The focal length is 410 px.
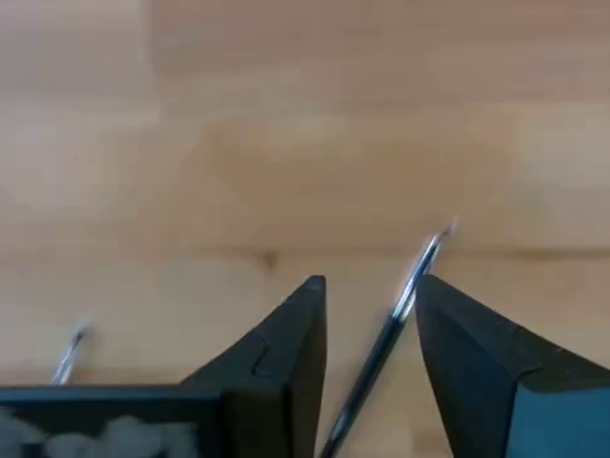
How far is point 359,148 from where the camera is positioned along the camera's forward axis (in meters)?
0.139

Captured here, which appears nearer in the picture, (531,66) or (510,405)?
(510,405)

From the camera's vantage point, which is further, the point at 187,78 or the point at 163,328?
the point at 163,328

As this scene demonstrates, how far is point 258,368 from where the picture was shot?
0.062 m

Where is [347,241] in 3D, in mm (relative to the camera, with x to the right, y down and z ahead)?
(16, 4, 150)

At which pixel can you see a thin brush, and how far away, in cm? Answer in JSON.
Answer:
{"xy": [393, 325], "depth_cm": 15.6}

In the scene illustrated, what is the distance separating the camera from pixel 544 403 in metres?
0.051

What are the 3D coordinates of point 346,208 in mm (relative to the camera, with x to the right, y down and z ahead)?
(15, -7, 146)

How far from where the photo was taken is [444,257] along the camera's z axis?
0.146 meters

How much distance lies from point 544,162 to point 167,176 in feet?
0.430

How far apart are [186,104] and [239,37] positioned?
29 mm

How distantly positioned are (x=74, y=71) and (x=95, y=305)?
0.295ft

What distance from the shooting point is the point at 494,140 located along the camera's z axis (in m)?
0.131

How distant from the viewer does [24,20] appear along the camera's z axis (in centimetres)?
14.4

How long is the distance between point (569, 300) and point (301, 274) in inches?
3.90

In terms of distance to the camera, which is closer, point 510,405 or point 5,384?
point 510,405

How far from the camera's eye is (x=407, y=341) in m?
0.158

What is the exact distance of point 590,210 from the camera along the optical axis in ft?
0.434
